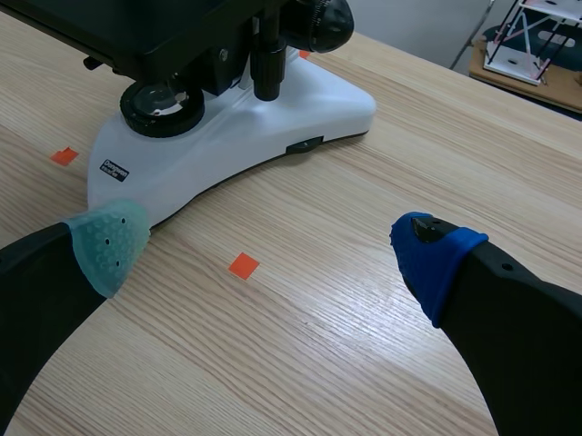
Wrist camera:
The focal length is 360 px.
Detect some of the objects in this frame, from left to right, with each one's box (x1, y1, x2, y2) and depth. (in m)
- black and white microscope: [0, 0, 376, 226]; 0.296 m
- orange tape square: [50, 147, 79, 166]; 0.344 m
- orange tape square: [229, 253, 260, 280]; 0.301 m
- white metal rack: [484, 0, 582, 85]; 0.989 m

